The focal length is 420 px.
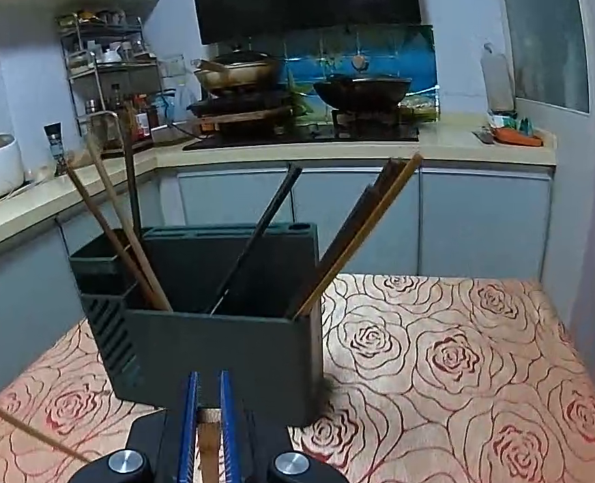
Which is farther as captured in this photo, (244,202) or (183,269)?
(244,202)

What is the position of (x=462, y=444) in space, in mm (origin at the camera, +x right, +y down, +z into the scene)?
(149, 165, 310)

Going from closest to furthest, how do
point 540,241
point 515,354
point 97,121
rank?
point 515,354
point 540,241
point 97,121

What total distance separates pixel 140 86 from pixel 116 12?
13.72 inches

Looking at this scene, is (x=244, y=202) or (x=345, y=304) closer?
(x=345, y=304)

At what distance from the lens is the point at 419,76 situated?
58.34 inches

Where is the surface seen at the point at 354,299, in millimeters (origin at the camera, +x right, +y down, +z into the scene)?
(77, 76, 555)

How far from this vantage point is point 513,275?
3.627 feet

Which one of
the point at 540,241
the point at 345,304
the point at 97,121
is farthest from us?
the point at 97,121

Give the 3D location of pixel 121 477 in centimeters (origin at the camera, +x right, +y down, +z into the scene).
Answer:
(-3.1, 4.4, 6.5)

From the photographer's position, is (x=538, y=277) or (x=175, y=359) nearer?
(x=175, y=359)

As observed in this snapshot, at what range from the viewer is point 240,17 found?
1443 millimetres

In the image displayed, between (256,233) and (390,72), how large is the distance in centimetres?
140.7

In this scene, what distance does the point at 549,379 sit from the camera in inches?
14.48

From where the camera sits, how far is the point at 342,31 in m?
1.488

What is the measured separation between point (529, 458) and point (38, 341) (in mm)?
971

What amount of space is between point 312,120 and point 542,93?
878 millimetres

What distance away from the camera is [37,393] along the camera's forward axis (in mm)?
386

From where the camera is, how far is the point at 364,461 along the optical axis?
30.6 centimetres

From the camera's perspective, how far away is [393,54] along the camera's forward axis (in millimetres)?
1477

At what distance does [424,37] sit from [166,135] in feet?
3.482

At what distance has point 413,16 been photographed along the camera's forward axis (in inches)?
51.29

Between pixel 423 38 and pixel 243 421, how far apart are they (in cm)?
163.8
